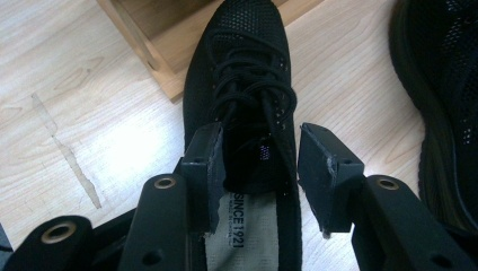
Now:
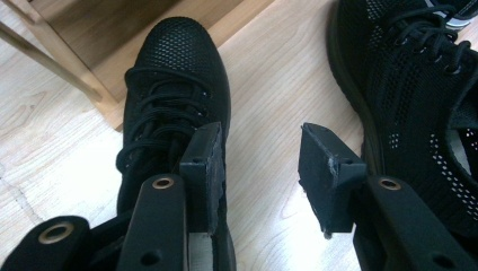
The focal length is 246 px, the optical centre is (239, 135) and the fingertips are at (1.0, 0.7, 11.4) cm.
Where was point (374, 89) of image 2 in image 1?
[452, 81]
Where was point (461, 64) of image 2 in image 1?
out of view
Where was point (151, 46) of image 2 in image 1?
[228, 10]
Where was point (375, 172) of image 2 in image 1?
[443, 168]
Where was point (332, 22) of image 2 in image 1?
[398, 14]
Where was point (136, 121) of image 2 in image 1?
[219, 82]
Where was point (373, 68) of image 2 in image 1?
[451, 60]
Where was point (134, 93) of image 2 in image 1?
[211, 56]
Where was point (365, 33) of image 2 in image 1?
[443, 24]
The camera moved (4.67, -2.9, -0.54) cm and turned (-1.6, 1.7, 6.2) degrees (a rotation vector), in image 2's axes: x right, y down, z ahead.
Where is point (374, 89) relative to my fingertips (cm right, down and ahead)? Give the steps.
Match in image 1: (452, 81)
Lens distortion: small
With the camera's turn undone = (452, 81) rotated by (1.6, -1.7, -6.2) degrees = (434, 53)
Shift in x = 434 − 374 = 60 px
Pixels from centre = 434 − 239 = 195 px
Depth = (focal length × move right − pixels from centre × move ahead) / shift = (246 × 4.67 − 195 × (-0.54)) / 60 = (1148.82 − (-105.3)) / 60 = 1254.12 / 60 = 20.9 cm
Right of the camera ≈ 11.6 cm
Down from the camera ≈ -4.0 cm
Offset = (right, down, depth) − fingertips = (11.6, -4.0, 20.9) − (1.0, 0.7, 11.4) = (10.6, -4.7, 9.5) cm
Between the fingers? no
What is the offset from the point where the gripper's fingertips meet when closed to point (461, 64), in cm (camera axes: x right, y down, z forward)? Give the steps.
Match in image 1: out of view, so can't triangulate
Depth by eye ≈ 15.2 cm
Right of the camera ≈ 13.9 cm
Down from the camera ≈ -4.4 cm
Offset = (right, down, depth) − fingertips = (13.9, -4.4, 15.2) − (1.0, 0.7, 11.4) = (12.9, -5.1, 3.8) cm
Between the fingers? no
